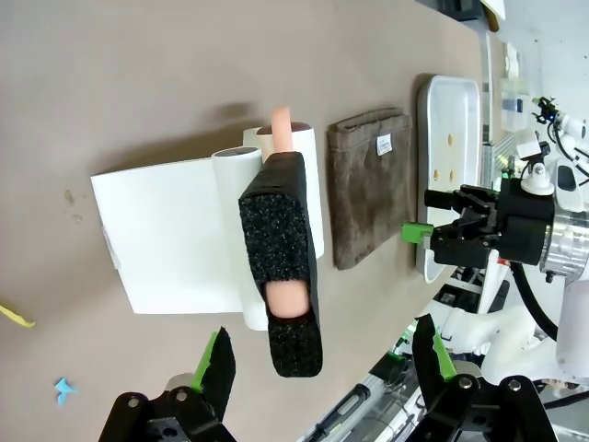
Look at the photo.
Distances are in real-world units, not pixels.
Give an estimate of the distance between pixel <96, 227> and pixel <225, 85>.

14 cm

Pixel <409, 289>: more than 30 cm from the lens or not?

yes

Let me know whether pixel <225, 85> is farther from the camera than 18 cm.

yes

